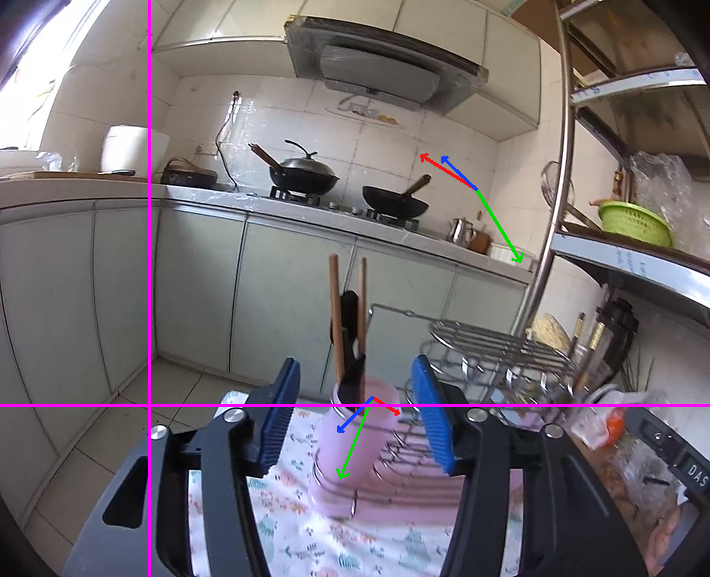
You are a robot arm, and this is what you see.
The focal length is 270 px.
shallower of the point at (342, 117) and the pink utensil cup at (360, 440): the pink utensil cup at (360, 440)
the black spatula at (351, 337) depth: 0.226 m
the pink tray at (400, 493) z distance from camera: 0.244 m
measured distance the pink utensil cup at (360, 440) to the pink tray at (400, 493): 0.117 m
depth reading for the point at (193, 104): 1.132 m
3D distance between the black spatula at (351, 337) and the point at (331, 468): 0.136 m
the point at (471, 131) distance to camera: 1.327 m
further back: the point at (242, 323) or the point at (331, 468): the point at (242, 323)
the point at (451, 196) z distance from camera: 1.435 m
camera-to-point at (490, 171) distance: 1.402 m
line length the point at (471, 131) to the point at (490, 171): 0.276 m
